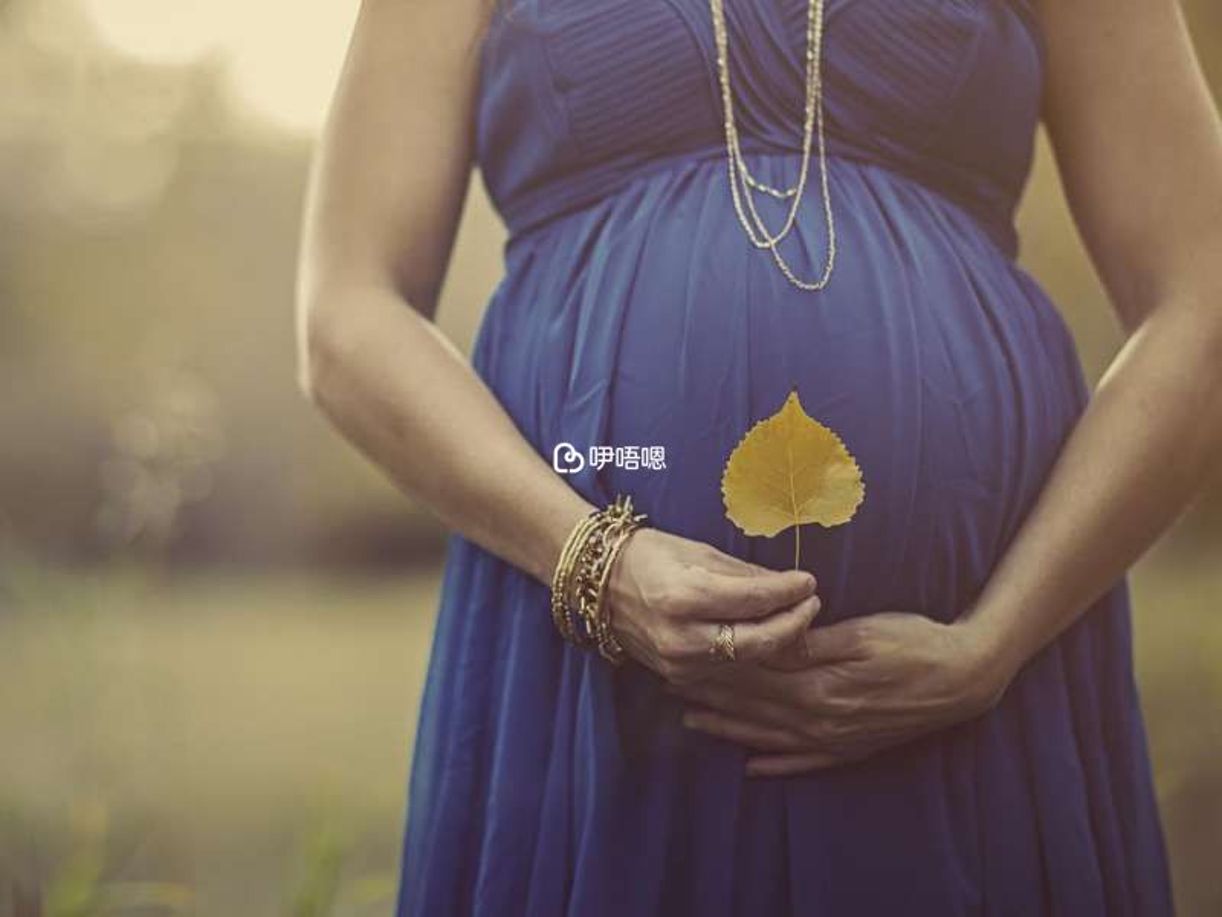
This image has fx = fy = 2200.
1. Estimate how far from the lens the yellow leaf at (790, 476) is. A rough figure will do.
around 106 centimetres
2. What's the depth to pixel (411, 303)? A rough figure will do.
around 117 centimetres
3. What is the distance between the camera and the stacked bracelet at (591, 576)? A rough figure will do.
around 106 centimetres
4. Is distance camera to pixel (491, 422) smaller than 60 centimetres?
no
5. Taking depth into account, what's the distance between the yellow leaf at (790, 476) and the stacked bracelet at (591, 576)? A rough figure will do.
around 11 centimetres
